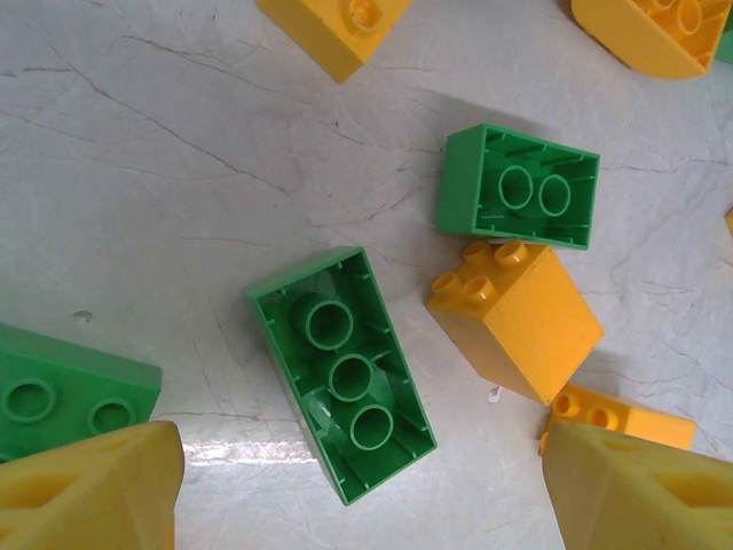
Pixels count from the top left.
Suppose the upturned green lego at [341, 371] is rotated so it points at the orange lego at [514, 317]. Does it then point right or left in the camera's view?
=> Right.
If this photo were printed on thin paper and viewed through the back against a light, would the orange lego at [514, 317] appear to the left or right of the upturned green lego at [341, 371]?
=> Left.
